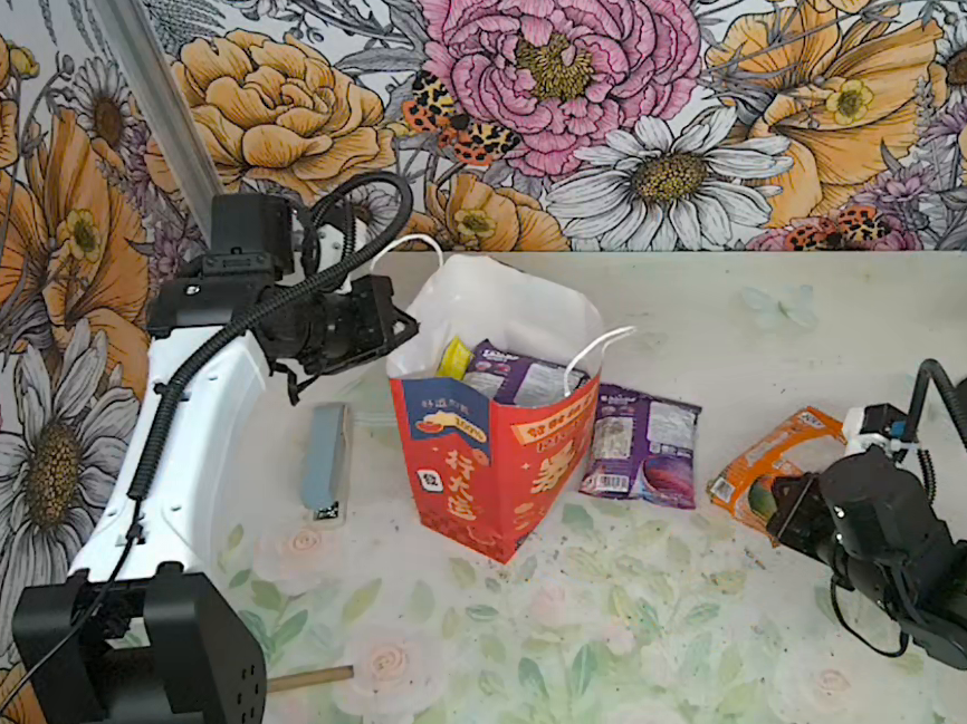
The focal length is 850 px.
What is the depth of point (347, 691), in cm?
85.5
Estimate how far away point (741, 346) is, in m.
1.160
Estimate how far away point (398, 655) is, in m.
0.875
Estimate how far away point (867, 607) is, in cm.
90.6
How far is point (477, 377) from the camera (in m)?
0.926
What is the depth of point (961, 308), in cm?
121.9
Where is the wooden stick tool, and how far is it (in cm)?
(321, 676), 86.6 cm
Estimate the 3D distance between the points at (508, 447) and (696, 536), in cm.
28.7
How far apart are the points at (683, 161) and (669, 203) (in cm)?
7.8
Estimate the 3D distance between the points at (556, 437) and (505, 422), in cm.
5.9
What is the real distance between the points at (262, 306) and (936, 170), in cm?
92.6
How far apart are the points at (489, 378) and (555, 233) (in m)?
0.390
